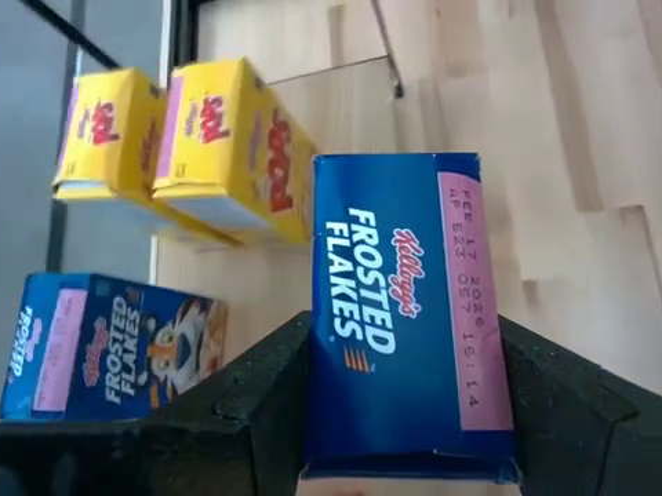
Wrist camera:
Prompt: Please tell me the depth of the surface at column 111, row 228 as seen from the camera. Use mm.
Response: Around 1526 mm.

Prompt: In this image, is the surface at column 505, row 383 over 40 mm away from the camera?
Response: yes

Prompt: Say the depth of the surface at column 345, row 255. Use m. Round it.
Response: 0.09 m.

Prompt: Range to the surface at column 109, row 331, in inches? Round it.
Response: 9 in or so.

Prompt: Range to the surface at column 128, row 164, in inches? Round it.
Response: Roughly 9 in.

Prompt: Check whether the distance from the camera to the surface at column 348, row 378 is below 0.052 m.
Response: no

